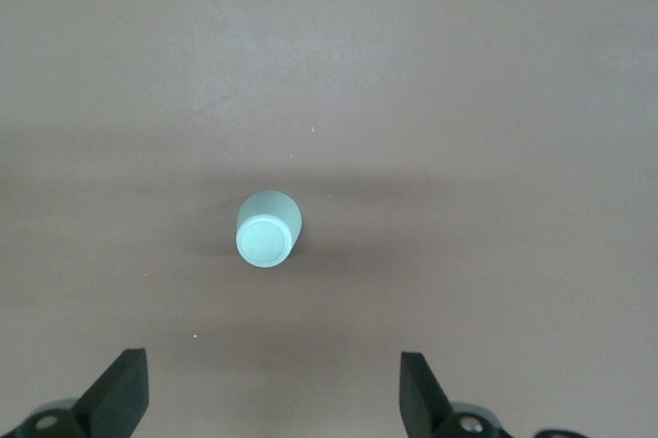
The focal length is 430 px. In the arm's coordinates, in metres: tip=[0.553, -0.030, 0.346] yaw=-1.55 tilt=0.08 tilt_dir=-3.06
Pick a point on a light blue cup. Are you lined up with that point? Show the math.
Light blue cup: pixel (270, 216)
Going straight down, the gripper lands at: (292, 201)
Offset right in the image ~ -0.021 m
Offset up in the image ~ -0.003 m
Image right, in the arm's axes = (cos(yaw), sin(yaw)) = (cos(-1.55), sin(-1.55)) = (0.021, -1.000)
Image up, in the arm's axes = (-sin(yaw), cos(yaw)) = (1.000, 0.021)
Move = offset right * image right + offset up * image up = -0.021 * (0.021, -1.000) + (-0.003) * (1.000, 0.021) = (-0.003, 0.021) m
Goal = tip + move = (0.553, -0.030) + (-0.003, 0.021) = (0.550, -0.009) m
Length of the move = sqrt((-0.003)**2 + 0.021**2) = 0.021 m
Lined up (within 0.02 m)? 0.021 >= 0.02, so no
